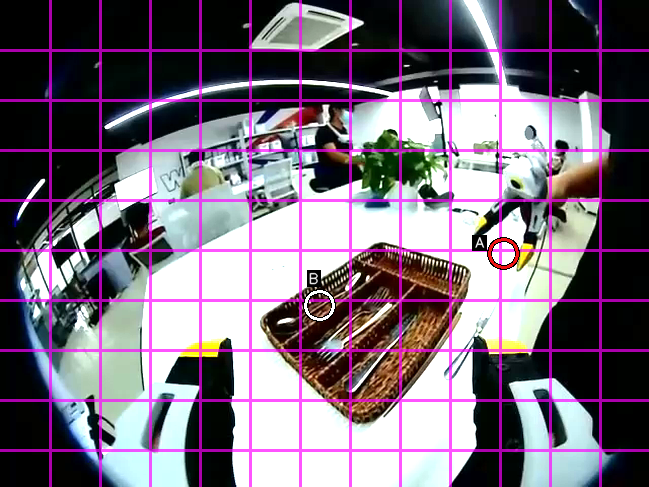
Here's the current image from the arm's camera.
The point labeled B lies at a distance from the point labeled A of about 20.2 in.
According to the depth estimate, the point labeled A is 19.0 in from the camera.
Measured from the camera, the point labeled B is 16.9 in away.
